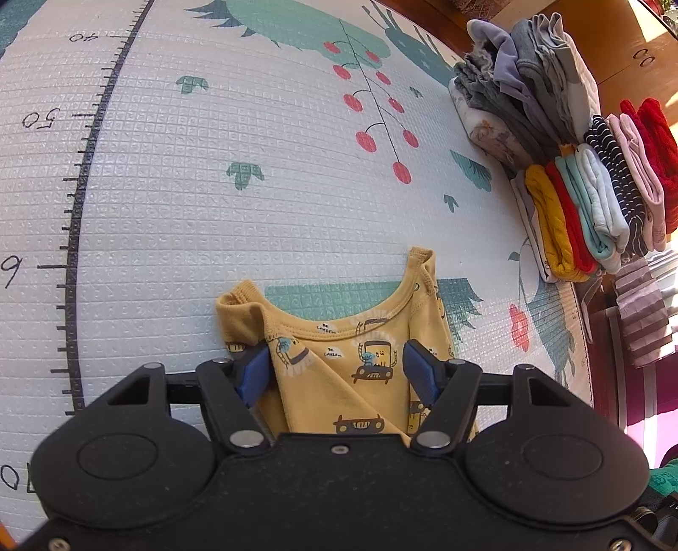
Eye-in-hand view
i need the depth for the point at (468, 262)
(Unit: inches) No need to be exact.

~12 inches

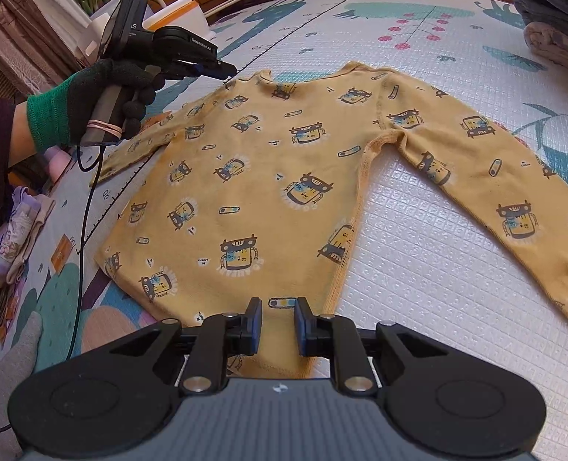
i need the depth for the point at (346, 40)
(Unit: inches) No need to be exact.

~15 inches

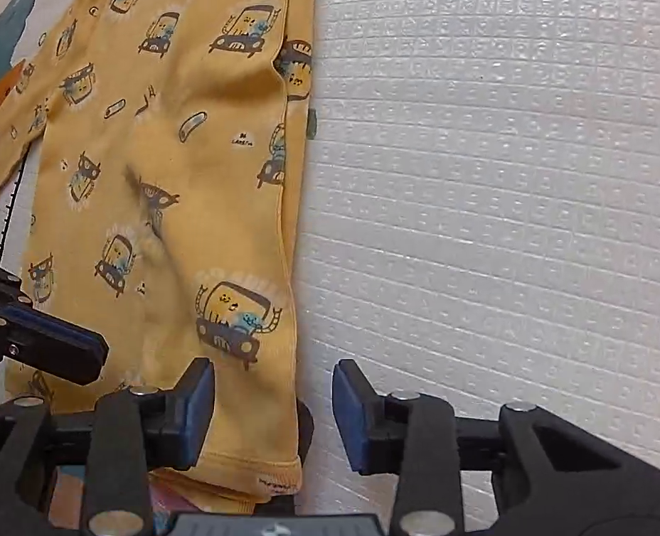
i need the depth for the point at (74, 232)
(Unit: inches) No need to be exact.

~11 inches

